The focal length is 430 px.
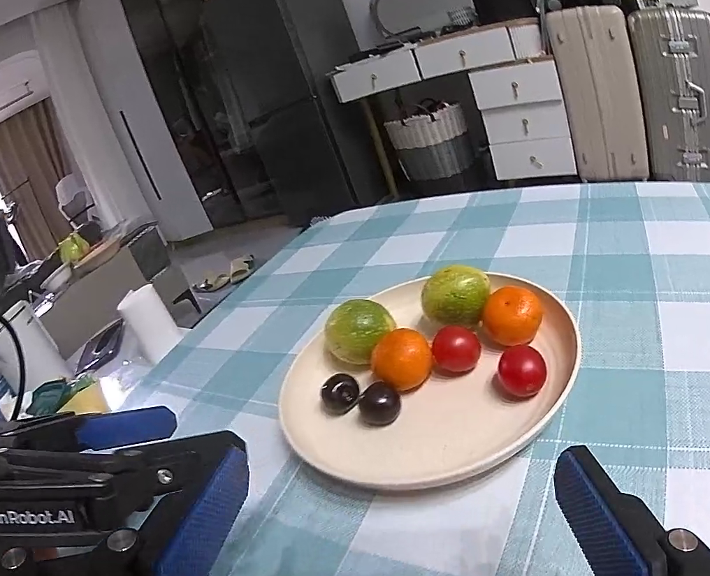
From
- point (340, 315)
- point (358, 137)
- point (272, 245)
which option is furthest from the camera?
point (272, 245)

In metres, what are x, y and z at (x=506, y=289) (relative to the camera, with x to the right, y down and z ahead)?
(0.101, 0.000, 0.275)

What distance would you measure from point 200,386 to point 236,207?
2.53m

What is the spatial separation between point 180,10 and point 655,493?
2.88m

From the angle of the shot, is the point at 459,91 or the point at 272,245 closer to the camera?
the point at 459,91

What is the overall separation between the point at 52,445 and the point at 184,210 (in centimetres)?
312.8

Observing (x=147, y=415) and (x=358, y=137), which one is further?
(x=358, y=137)

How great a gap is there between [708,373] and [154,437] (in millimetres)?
330

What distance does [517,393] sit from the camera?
0.23m

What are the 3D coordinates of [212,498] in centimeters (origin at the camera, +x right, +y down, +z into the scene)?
(-3.5, 4.8, 8.8)

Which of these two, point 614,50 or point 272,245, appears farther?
point 272,245

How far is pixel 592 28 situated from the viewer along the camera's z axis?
1136 millimetres

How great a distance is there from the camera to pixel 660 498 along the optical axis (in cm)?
14.4

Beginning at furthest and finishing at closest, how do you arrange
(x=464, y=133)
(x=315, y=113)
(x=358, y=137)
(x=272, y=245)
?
(x=272, y=245)
(x=358, y=137)
(x=315, y=113)
(x=464, y=133)

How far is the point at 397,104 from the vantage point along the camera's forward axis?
2.14 m

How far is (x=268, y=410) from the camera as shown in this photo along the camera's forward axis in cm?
31.7

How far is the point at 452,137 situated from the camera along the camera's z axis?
172.5cm

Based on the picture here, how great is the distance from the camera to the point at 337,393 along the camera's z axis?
27.2 cm

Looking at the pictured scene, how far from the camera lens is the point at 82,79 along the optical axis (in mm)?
2594

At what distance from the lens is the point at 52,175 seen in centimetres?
375.5

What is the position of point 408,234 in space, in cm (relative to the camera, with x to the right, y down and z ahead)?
(6.5, -6.7, 52.5)

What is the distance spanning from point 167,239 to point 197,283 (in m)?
1.27

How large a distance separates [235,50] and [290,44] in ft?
1.23
